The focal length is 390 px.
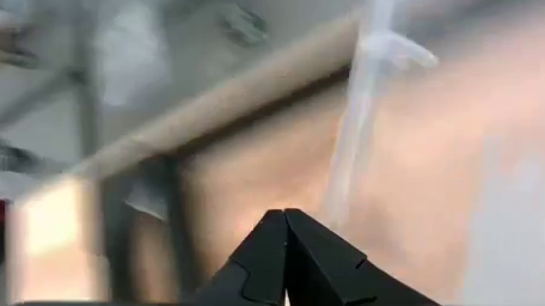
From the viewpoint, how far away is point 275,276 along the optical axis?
6.7 cm

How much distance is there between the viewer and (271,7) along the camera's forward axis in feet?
4.581

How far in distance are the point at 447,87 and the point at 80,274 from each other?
29.4 centimetres

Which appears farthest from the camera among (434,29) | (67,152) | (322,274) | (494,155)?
(67,152)

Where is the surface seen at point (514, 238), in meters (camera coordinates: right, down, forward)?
(0.115, 0.041, 0.193)

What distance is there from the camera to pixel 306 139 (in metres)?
0.254

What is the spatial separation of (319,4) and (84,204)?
1.171 m

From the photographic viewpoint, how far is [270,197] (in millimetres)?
251

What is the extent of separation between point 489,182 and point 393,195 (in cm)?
4.6

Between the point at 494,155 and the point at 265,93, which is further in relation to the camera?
the point at 265,93

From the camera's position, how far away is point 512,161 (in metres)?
0.204

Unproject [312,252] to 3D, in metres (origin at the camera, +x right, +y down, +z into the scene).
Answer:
(0.008, 0.020, 0.078)

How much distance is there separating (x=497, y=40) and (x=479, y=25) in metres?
0.014

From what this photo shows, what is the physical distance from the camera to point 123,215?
266 mm

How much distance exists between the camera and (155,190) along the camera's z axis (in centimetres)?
26.3

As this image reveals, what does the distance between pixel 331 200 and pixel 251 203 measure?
0.175ft

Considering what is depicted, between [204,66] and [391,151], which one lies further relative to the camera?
[204,66]

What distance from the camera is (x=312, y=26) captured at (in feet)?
4.231

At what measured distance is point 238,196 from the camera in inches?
10.26

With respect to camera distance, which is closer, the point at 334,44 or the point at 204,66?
the point at 334,44

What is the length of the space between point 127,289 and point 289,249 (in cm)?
20.7

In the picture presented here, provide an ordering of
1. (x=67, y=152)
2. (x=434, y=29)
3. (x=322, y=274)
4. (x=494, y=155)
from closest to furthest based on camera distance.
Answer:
(x=322, y=274) < (x=494, y=155) < (x=434, y=29) < (x=67, y=152)

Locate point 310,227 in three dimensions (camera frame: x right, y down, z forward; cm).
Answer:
(0.9, 1.8, 9.3)
